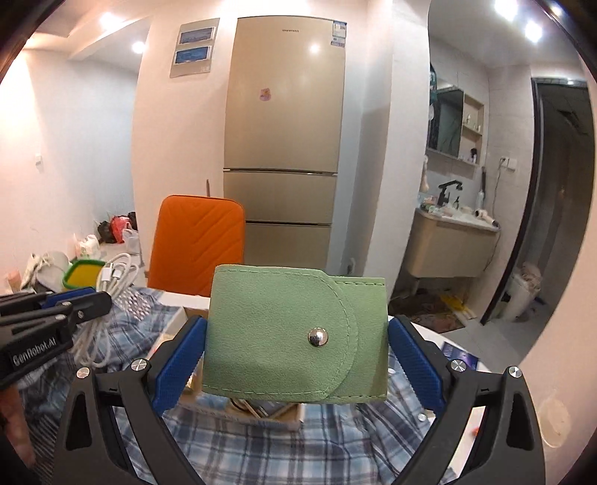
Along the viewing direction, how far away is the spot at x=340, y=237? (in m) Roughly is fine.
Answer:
About 1.67 m from the camera.
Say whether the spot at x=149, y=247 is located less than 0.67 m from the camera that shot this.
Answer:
nope
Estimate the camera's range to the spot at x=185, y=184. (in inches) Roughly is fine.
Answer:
56 in from the camera.
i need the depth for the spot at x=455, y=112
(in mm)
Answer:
Close to 1180 mm.
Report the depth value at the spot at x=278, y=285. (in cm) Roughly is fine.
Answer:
The camera is 12 cm from the spot at x=278, y=285.
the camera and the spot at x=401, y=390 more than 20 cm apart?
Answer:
yep
